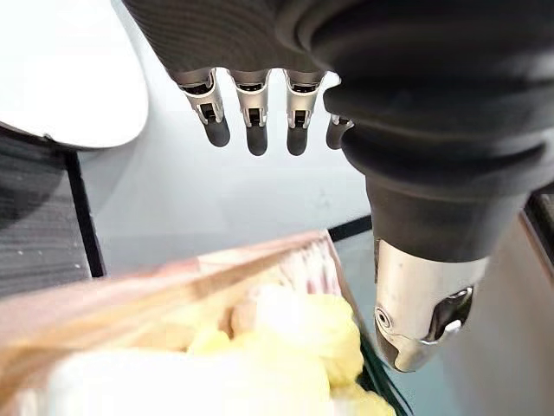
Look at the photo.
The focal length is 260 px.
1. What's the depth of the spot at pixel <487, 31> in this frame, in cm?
Estimated at 4.4 centimeters.
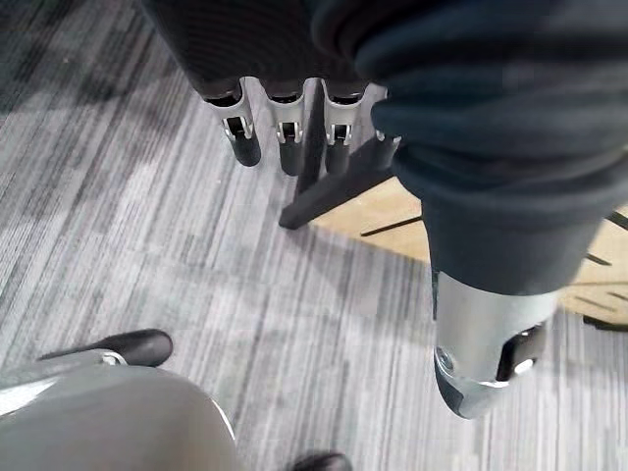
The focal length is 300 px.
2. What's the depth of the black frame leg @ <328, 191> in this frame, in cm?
Estimated at 43.2 centimeters.
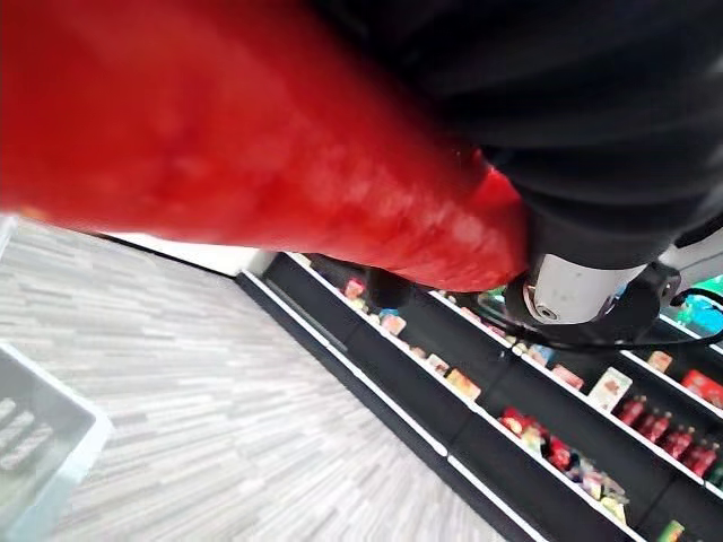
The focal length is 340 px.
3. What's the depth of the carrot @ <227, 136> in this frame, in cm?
Estimated at 8.1 centimeters.
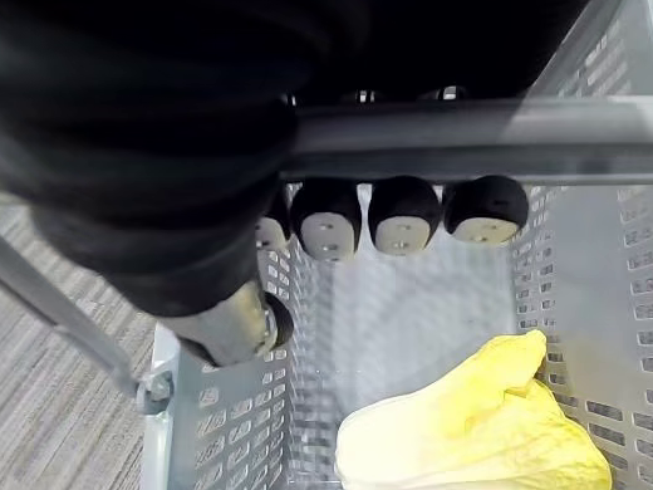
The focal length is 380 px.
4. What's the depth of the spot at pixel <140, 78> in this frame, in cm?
Estimated at 4.4 centimeters.
